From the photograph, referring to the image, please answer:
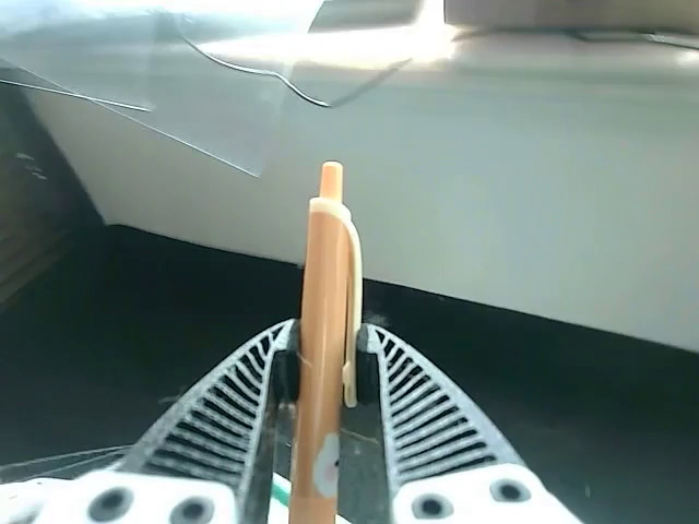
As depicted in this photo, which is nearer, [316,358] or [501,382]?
[316,358]

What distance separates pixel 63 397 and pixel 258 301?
0.26m

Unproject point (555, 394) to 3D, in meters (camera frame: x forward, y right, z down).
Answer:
(0.544, 0.208, 0.145)

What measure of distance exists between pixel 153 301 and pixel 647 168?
0.64 meters

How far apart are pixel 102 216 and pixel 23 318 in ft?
0.68

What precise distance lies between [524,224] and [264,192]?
1.012 feet

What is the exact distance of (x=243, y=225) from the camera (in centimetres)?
67.1

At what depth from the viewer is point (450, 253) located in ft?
1.74

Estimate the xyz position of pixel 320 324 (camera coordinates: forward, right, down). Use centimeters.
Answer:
(12.7, -1.2, 1.6)

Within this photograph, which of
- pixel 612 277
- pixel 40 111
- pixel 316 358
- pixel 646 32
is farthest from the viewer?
pixel 40 111

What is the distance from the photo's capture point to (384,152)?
0.49 m

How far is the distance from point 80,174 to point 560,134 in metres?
0.71

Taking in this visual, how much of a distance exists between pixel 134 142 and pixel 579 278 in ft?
1.91

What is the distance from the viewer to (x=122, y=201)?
78.0cm

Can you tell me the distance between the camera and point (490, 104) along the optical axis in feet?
1.37

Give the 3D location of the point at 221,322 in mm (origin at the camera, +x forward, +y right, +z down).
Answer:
(664, -195, 81)

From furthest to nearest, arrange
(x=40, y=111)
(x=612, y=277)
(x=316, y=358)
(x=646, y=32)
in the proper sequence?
(x=40, y=111) > (x=612, y=277) > (x=646, y=32) > (x=316, y=358)

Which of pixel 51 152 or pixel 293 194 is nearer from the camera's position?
pixel 293 194

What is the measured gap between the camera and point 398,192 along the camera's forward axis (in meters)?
0.51

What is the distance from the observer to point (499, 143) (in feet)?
1.43

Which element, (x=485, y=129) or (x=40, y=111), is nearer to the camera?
(x=485, y=129)

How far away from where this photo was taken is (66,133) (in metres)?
0.72

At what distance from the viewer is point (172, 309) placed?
0.70m
